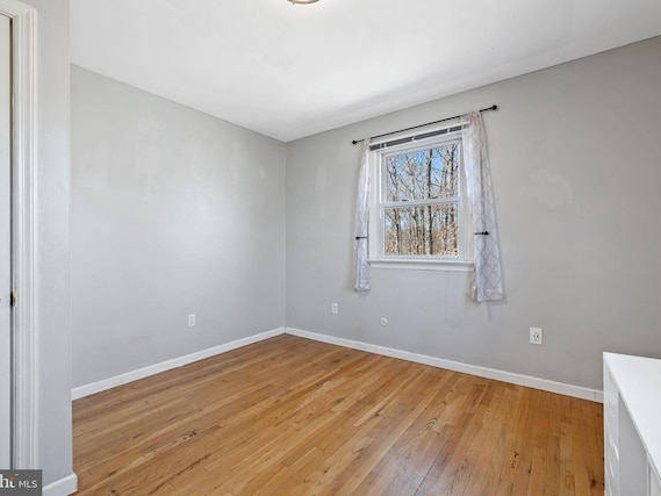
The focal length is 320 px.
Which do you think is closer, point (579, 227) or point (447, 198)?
point (579, 227)

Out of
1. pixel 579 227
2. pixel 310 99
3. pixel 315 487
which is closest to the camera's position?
pixel 315 487

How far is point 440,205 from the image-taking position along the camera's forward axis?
303cm

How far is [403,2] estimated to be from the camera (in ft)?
5.87

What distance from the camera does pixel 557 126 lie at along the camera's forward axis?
2.37 m

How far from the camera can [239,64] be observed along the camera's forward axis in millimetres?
2397

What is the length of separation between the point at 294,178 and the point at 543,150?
261cm

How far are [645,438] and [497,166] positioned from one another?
7.30 ft

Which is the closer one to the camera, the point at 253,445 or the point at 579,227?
the point at 253,445

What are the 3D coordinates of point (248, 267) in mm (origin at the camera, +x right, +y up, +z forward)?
(-939, -224, 3652)

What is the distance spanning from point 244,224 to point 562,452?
3.22 m

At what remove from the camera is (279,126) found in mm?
3577

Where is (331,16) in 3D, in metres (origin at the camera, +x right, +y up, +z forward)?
(0.01, 1.38, 1.90)

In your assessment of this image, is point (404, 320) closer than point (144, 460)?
No

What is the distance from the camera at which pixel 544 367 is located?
7.98 feet

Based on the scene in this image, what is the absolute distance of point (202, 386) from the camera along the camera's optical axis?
2575mm

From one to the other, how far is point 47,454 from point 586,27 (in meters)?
3.66

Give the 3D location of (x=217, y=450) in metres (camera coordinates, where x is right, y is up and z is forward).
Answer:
(-0.62, -1.11, 1.76)

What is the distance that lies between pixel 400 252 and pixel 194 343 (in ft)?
7.36

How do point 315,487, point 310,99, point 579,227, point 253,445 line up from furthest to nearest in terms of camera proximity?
point 310,99 → point 579,227 → point 253,445 → point 315,487

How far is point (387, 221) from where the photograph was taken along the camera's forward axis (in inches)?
134

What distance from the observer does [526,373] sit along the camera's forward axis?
8.19 ft

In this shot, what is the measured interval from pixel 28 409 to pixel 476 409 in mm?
2432
